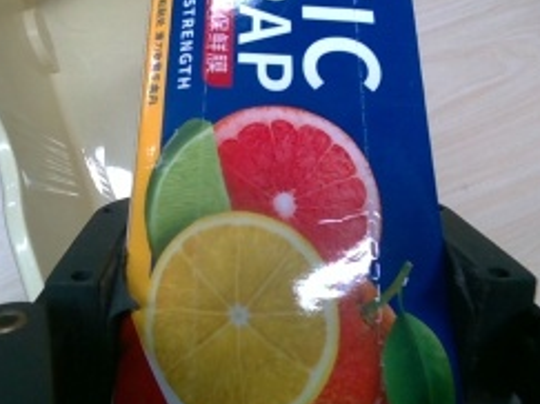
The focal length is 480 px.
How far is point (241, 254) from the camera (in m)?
0.08
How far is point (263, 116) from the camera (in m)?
0.09
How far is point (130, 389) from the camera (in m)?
0.07
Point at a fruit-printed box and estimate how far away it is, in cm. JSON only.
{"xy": [290, 360], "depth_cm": 7.6}
